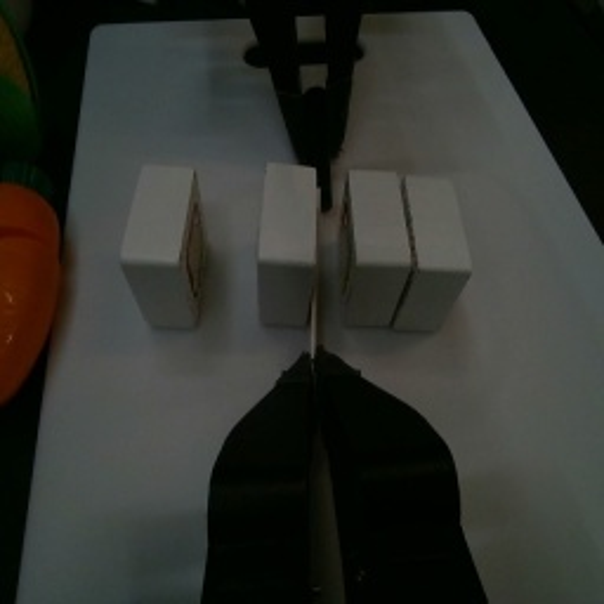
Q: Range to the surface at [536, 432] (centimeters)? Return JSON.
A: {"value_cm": 16.1}
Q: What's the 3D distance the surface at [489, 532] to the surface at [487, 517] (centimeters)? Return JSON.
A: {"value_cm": 0.4}
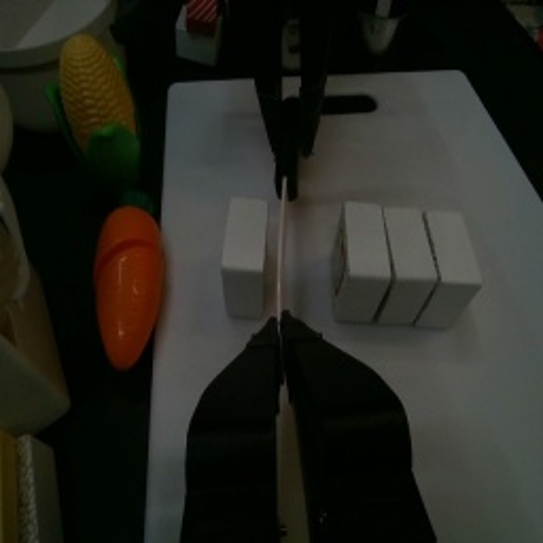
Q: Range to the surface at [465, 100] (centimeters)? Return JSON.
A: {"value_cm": 32.4}
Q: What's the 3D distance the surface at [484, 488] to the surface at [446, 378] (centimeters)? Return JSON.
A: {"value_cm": 4.6}
